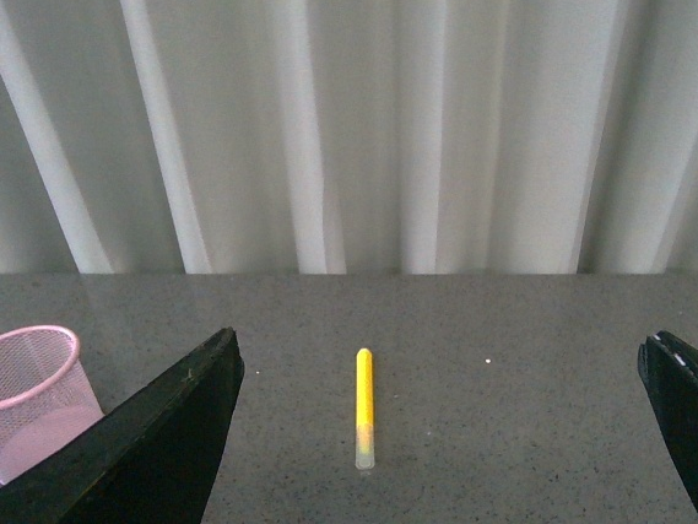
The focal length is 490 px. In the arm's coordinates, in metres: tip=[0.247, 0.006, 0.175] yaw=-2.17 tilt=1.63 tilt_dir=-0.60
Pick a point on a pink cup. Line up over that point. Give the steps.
Pink cup: pixel (39, 395)
Going straight down, the gripper lands: below the image
Offset right in the image ~ -0.275 m
Offset up in the image ~ 0.184 m
Image right, in the arm's axes = (cos(yaw), sin(yaw)) = (cos(-2.17), sin(-2.17)) = (-0.564, -0.826)
Image up, in the arm's axes = (-sin(yaw), cos(yaw)) = (0.826, -0.564)
Move = offset right * image right + offset up * image up = -0.275 * (-0.564, -0.826) + 0.184 * (0.826, -0.564) = (0.307, 0.123) m
New position = tip + move = (0.247, 0.006) + (0.307, 0.123) = (0.554, 0.129) m
Length of the move = sqrt(0.307**2 + 0.123**2) = 0.331 m
Lined up already (within 0.02 m)? 0.331 >= 0.02, so no
